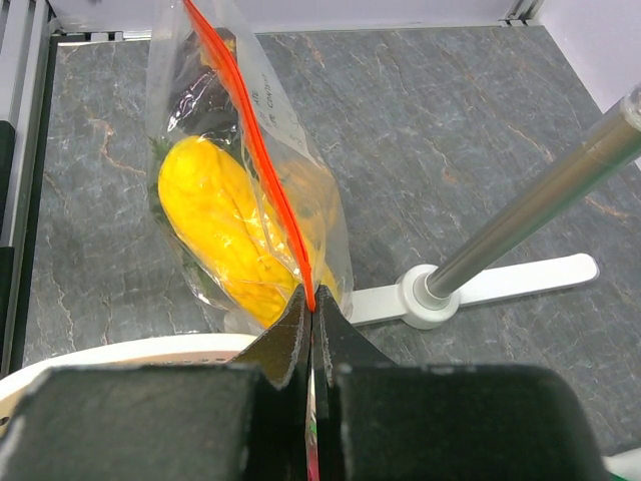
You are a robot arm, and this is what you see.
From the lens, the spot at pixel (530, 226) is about 22.5 cm away.
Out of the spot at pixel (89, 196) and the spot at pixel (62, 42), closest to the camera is the spot at pixel (89, 196).
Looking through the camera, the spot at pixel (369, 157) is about 45.7 cm away.
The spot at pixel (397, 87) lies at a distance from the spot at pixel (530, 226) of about 34.9 cm.
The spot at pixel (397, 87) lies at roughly 51.4 cm from the camera.
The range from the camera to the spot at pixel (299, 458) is 6.4 cm.
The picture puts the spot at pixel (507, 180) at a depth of 46.6 cm.
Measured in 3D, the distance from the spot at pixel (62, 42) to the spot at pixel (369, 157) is 42.1 cm.
